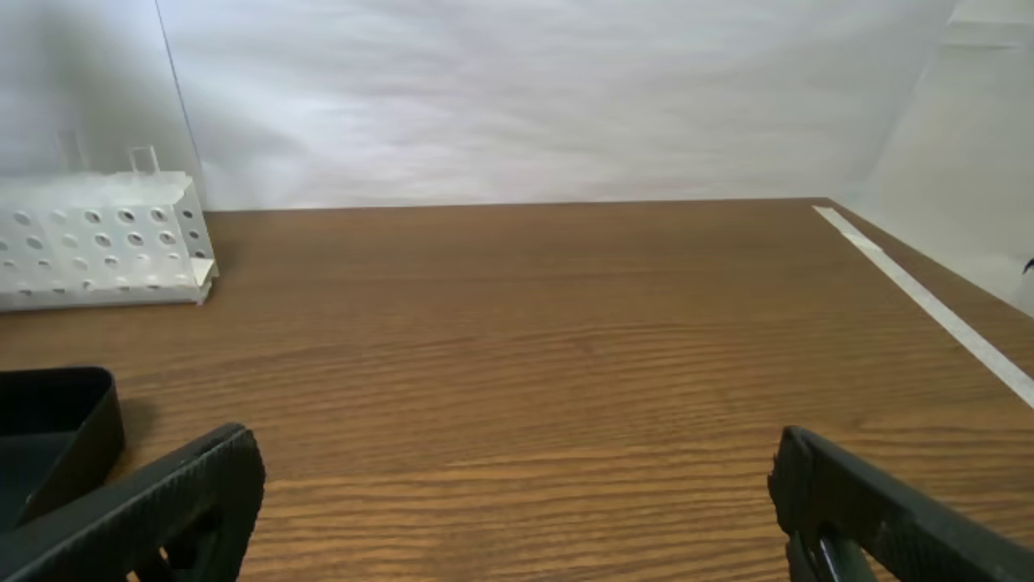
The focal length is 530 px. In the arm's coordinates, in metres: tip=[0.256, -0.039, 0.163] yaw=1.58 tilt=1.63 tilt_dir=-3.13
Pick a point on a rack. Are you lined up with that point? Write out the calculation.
Rack: pixel (97, 243)
Spot straight below the gripper: below the image
Error right in the image ≈ -0.330 m
Error up in the image ≈ 0.264 m
Image right, in the arm's axes = (cos(yaw), sin(yaw)) = (cos(1.58), sin(1.58)) = (-0.009, 1.000)
Image up, in the arm's axes = (-sin(yaw), cos(yaw)) = (-1.000, -0.009)
Move = error right · image right + error up · image up = -0.330 · (-0.009, 1.000) + 0.264 · (-1.000, -0.009) = (-0.261, -0.332) m
Target = tip + move = (0.256, -0.039) + (-0.261, -0.332) = (-0.005, -0.371) m
Distance to move = √((-0.261)² + (-0.332)²) = 0.422 m
Lined up (within 0.02 m)? 0.422 ≥ 0.02, so no
